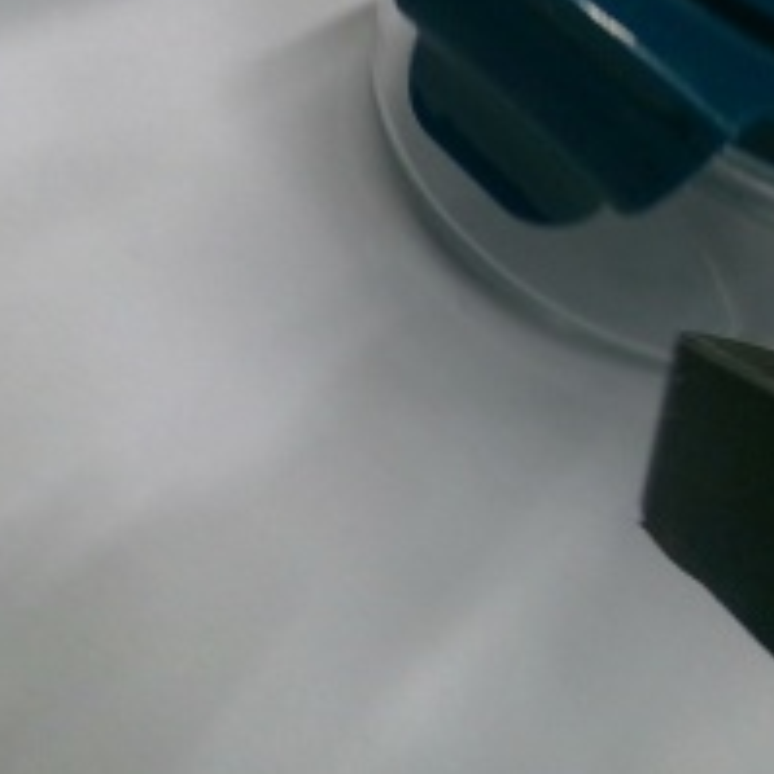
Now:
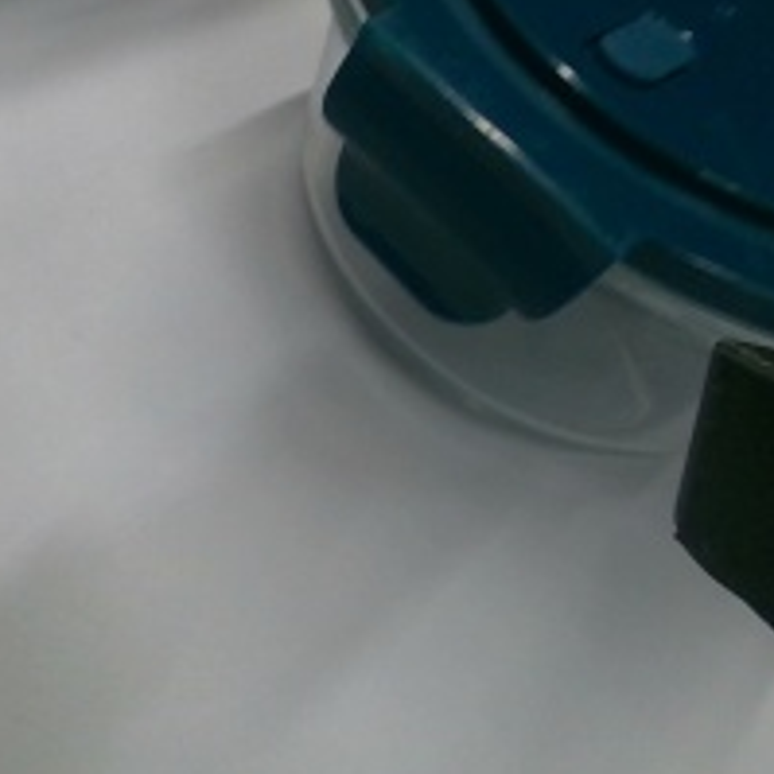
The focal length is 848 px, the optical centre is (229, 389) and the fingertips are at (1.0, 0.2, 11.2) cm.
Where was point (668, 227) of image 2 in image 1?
out of view
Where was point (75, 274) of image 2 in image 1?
[132, 197]
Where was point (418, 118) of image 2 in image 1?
out of view
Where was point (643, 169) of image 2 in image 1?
[757, 45]
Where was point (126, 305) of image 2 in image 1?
[185, 228]
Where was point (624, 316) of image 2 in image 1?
[736, 208]
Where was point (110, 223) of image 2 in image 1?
[169, 142]
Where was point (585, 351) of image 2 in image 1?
[689, 251]
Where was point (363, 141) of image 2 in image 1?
[441, 30]
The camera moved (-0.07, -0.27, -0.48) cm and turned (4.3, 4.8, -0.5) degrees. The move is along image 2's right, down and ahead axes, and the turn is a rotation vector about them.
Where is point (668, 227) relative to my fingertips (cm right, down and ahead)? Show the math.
Match in image 1: out of view, so can't triangulate
Estimated depth ≈ 11.7 cm
Right of the camera = (x - centre x) * depth / focal length = (668 - 229) * 11.7 / 848 = 6.1 cm
Down from the camera = (y - centre y) * depth / focal length = (227 - 389) * 11.7 / 848 = -2.2 cm
Offset = (right, down, depth) - fingertips = (6.1, -2.2, 11.7) - (1.0, 0.2, 11.2) = (5.1, -2.4, 0.5) cm
Between the fingers? no
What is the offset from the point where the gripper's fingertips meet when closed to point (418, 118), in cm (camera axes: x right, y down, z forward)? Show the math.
Match in image 1: out of view, so can't triangulate
Estimated depth ≈ 12.2 cm
Right of the camera = (x - centre x) * depth / focal length = (418 - 229) * 12.2 / 848 = 2.7 cm
Down from the camera = (y - centre y) * depth / focal length = (118 - 389) * 12.2 / 848 = -3.9 cm
Offset = (right, down, depth) - fingertips = (2.7, -3.9, 12.2) - (1.0, 0.2, 11.2) = (1.7, -4.1, 1.0) cm
Between the fingers? no
